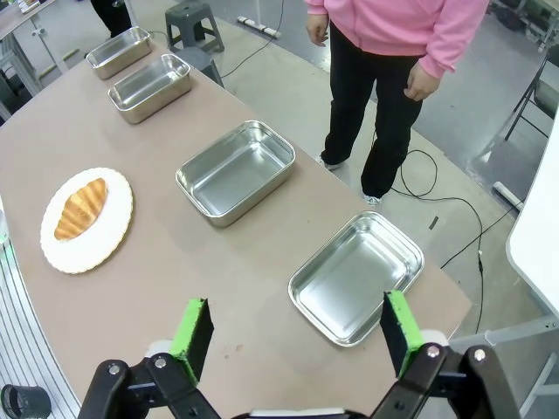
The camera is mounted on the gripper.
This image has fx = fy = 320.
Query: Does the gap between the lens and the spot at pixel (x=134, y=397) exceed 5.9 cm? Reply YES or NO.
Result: YES.
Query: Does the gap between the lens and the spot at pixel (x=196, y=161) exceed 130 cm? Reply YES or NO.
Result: NO.
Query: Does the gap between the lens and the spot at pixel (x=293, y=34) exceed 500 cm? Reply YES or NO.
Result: NO.
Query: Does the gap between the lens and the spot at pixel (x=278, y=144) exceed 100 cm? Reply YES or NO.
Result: NO.
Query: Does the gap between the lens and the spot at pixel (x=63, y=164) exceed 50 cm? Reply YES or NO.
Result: YES.
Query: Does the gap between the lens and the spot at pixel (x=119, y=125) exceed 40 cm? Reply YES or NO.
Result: YES.
